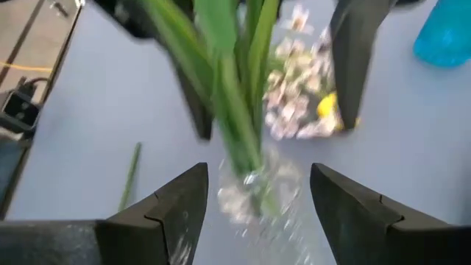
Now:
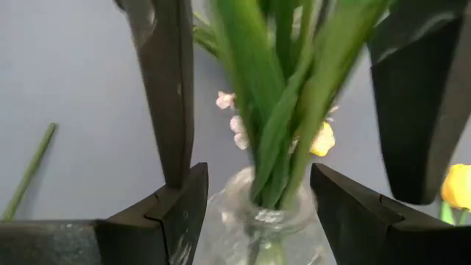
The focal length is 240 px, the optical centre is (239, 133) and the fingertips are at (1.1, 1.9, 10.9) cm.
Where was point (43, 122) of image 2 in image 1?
[132, 144]
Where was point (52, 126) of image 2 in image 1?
[138, 145]
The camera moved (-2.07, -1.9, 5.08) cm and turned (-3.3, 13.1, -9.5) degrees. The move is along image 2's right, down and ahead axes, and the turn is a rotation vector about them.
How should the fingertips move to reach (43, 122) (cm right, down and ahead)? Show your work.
Match in image 1: (132, 144)
Lens distortion: small, but the parallax is too slight for a reliable depth
Depth ≈ 23.2 cm
Right of the camera ≈ -19.3 cm
Down from the camera ≈ -1.1 cm
Offset = (right, down, depth) − fingertips = (-19.3, -1.1, 23.2) − (1.1, 1.9, 10.9) = (-20.4, -3.0, 12.3) cm
If I closed now, would that point be between the fingertips? no
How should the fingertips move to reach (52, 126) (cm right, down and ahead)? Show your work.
Match in image 1: (138, 145)
Lens distortion: small, but the parallax is too slight for a reliable depth
Depth ≈ 23.1 cm
Right of the camera ≈ -18.3 cm
Down from the camera ≈ -0.7 cm
Offset = (right, down, depth) − fingertips = (-18.3, -0.7, 23.1) − (1.1, 1.9, 10.9) = (-19.4, -2.6, 12.2) cm
If I closed now, would that point be between the fingertips? no
